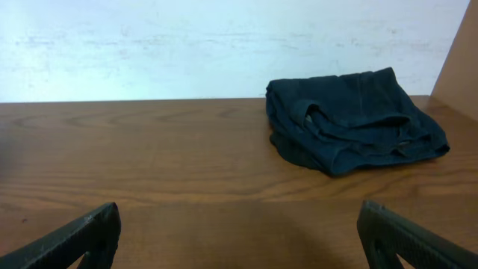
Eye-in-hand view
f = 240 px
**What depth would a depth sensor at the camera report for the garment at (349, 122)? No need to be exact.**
The camera sees the garment at (349, 122) at a depth of 390 mm.

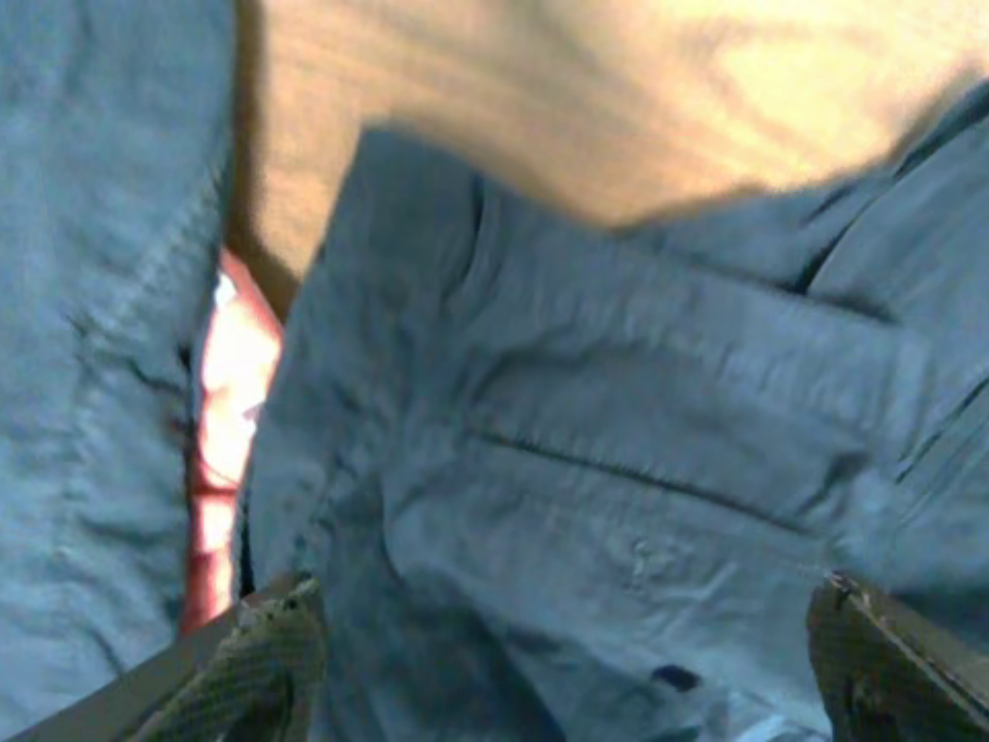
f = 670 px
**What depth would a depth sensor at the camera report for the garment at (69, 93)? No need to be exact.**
The camera sees the garment at (69, 93) at a depth of 214 mm.

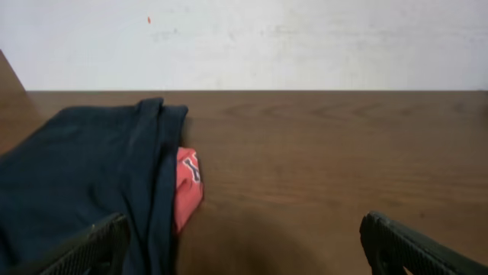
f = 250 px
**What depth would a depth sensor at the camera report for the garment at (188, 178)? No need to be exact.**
The camera sees the garment at (188, 178) at a depth of 350 mm.

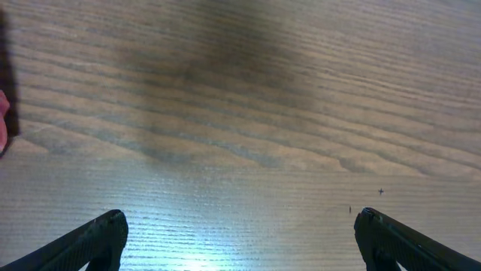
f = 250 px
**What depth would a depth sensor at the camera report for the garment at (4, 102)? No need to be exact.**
The camera sees the garment at (4, 102) at a depth of 163 mm.

